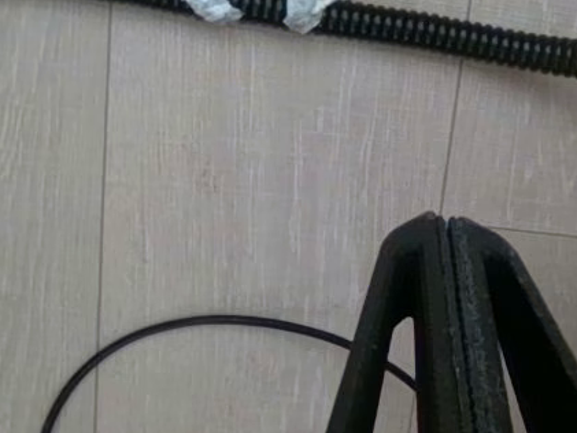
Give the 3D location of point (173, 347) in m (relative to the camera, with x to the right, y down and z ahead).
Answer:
(-0.072, 0.084, 0.572)

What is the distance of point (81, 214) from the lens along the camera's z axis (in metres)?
0.559

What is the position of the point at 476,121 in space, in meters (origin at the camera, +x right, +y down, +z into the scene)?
(0.114, -0.057, 0.535)

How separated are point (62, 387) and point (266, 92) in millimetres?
230

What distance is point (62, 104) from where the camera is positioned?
1.796ft

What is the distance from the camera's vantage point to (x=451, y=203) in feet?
1.782

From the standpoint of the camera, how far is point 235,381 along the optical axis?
1.882ft

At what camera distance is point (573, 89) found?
52.7cm

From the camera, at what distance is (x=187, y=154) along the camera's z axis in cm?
54.9

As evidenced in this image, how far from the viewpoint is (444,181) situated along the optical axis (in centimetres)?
54.3

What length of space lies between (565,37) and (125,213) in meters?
0.279

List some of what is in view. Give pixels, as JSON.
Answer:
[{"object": "coiled cable", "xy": [259, 13]}]

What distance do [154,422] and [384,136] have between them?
0.777 feet

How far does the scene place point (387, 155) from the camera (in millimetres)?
542

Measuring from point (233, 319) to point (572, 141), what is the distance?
9.30 inches
